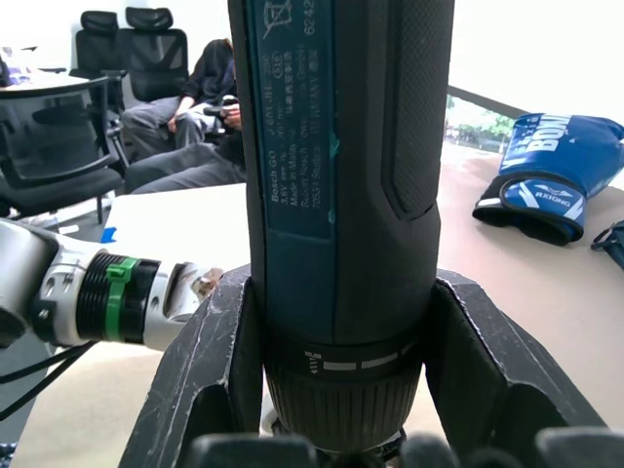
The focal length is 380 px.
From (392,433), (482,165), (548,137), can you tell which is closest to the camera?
(392,433)

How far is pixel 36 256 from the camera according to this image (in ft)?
0.790

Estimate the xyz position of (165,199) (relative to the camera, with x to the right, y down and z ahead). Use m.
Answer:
(-0.230, -0.052, 0.602)

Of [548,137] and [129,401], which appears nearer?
[129,401]

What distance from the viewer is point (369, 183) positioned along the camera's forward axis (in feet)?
0.198

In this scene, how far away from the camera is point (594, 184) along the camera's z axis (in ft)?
1.757

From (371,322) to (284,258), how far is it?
0.020 metres

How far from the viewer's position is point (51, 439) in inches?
10.27

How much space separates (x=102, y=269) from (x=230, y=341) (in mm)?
214

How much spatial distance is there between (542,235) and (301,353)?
51.0 cm

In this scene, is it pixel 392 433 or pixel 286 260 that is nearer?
pixel 286 260

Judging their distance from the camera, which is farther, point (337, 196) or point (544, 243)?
point (544, 243)

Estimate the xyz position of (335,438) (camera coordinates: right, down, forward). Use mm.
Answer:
(5, 46, 85)

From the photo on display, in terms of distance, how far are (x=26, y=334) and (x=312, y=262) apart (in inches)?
9.96

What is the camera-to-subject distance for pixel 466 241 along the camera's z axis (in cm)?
49.1

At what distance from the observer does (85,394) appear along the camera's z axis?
0.291 meters

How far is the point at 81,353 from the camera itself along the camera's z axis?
0.260 m

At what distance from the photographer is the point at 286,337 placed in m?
0.076

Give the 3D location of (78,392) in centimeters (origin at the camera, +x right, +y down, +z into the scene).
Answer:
(-17.9, 12.3, 29.3)

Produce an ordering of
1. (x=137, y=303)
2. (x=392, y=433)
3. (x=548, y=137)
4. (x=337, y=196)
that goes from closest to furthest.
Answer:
1. (x=337, y=196)
2. (x=392, y=433)
3. (x=137, y=303)
4. (x=548, y=137)

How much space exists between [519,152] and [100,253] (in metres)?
0.579

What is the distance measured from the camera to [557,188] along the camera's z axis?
50.1 centimetres

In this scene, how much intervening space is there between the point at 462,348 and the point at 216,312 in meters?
0.044
